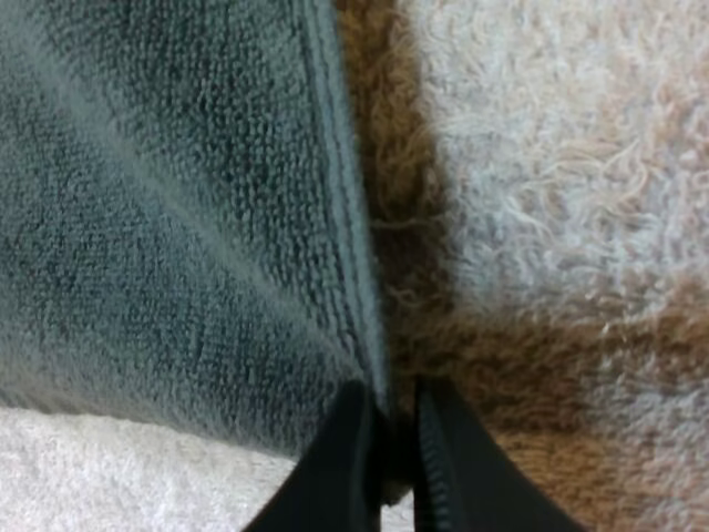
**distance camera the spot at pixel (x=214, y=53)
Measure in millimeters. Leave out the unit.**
128

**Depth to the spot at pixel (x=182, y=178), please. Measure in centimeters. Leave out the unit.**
13.9

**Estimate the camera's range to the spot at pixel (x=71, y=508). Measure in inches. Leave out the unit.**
8.3

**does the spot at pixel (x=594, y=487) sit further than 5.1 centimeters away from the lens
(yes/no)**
yes

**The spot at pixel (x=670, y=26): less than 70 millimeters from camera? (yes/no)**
no

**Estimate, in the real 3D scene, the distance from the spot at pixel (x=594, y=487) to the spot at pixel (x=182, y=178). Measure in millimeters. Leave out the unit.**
99

